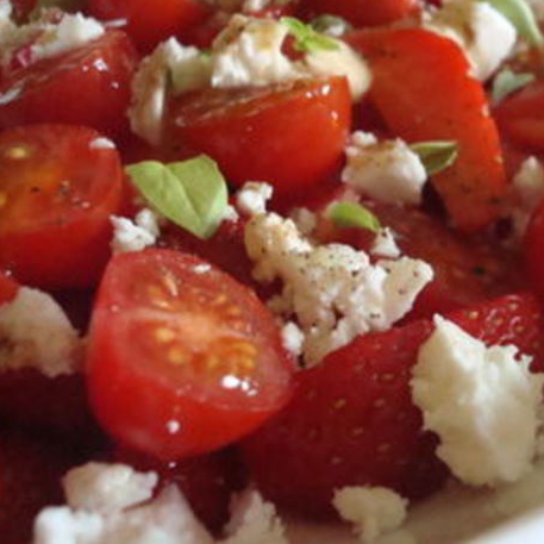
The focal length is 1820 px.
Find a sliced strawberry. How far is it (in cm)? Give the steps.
Location: (373, 413)
Opposite edges: (261, 487), (537, 304)
Size in the image = sqrt((537 - 261)^2 + (487 - 304)^2) = 331 px
Real size ≈ 3.9 cm
Distance from the camera = focal length * real size / size in the image = 1820 * 3.9 / 331 = 21.4 cm
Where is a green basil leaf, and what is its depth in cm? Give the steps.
Location: (183, 192)
Opposite edges: (127, 166), (224, 211)
Size in the image = sqrt((224 - 127)^2 + (211 - 166)^2) = 107 px
Real size ≈ 1.3 cm
Distance from the camera = focal length * real size / size in the image = 1820 * 1.3 / 107 = 22.1 cm
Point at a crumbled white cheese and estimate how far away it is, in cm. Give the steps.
Location: (331, 285)
Opposite edges: (245, 247), (405, 313)
Size in the image = sqrt((405 - 245)^2 + (313 - 247)^2) = 173 px
Real size ≈ 2.1 cm
Distance from the camera = focal length * real size / size in the image = 1820 * 2.1 / 173 = 22.1 cm
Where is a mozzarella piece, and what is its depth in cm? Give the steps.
Location: (477, 405)
Opposite edges: (436, 316), (514, 480)
Size in the image = sqrt((514 - 436)^2 + (480 - 316)^2) = 182 px
Real size ≈ 2.1 cm
Distance from the camera = focal length * real size / size in the image = 1820 * 2.1 / 182 = 21.0 cm
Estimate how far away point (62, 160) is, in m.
0.231
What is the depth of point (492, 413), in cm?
21.1
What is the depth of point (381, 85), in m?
0.261
